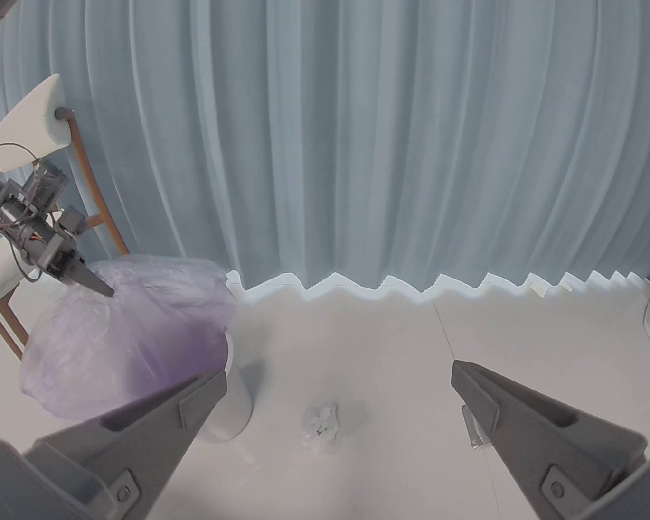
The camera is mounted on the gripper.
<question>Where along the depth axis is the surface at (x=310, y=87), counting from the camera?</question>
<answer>474 mm</answer>
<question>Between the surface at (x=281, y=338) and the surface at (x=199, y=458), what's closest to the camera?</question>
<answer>the surface at (x=199, y=458)</answer>
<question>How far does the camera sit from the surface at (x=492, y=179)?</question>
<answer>560 mm</answer>
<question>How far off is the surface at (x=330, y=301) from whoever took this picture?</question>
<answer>754 mm</answer>
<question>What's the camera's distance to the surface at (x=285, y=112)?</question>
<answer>540 mm</answer>
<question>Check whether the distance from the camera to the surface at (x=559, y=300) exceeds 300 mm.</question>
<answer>yep</answer>
